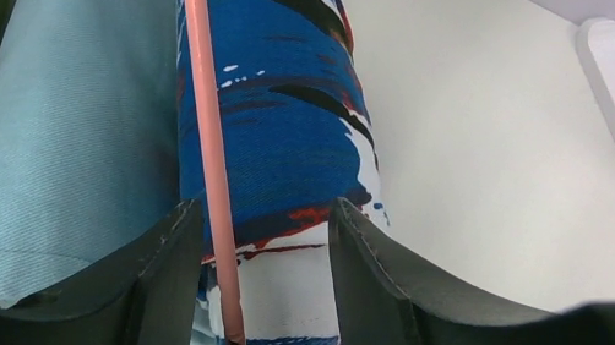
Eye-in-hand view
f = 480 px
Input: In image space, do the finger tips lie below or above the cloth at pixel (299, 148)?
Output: below
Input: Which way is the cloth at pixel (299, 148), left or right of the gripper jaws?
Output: right
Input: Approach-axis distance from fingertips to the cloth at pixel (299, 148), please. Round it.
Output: 3 cm
